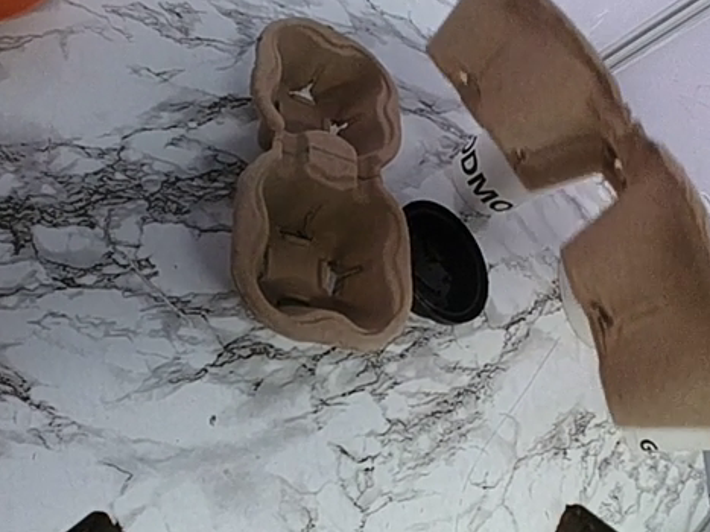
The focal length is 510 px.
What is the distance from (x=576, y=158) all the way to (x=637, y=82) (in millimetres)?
734

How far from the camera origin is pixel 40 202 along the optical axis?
22.8 centimetres

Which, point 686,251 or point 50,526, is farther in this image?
point 50,526

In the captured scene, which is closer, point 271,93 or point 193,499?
point 193,499

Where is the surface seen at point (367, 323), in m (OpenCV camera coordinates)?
(0.006, 0.030, 0.272)

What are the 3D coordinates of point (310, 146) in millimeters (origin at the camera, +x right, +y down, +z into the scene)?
(-24, -66, 277)

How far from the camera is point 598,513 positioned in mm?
397

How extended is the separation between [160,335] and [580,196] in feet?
1.604

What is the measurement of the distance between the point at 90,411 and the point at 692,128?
84.3cm

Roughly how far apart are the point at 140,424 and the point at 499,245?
319mm

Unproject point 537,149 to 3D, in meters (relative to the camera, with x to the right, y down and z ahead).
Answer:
(0.071, -0.045, 0.188)

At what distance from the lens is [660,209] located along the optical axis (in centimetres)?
12.8

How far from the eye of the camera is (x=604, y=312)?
150 mm

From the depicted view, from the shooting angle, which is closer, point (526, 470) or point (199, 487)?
point (199, 487)

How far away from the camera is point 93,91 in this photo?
0.264m

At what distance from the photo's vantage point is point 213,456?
238 millimetres

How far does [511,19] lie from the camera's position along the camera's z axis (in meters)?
0.174

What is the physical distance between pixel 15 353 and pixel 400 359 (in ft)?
0.742

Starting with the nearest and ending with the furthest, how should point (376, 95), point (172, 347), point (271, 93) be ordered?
point (172, 347) → point (271, 93) → point (376, 95)

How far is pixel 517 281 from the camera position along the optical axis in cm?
42.5

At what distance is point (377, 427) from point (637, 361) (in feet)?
0.618

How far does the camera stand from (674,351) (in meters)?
0.126

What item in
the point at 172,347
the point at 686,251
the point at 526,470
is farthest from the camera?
the point at 526,470
